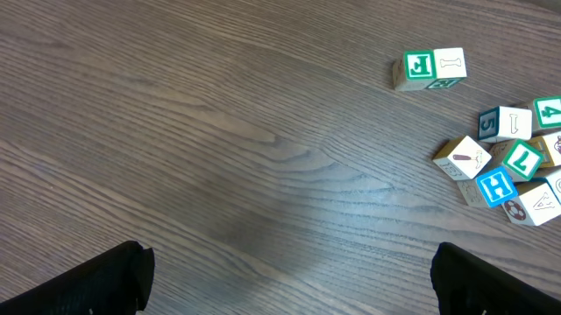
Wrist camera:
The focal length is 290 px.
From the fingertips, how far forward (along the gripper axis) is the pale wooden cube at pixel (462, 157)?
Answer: The pale wooden cube at pixel (462, 157): 0.168 meters.
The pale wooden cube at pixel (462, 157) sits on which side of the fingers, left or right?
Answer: Right!
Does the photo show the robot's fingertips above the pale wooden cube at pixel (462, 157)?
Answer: No.
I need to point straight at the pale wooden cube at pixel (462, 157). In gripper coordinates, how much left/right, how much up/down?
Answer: It's 0.170 meters right and 0.044 meters down.
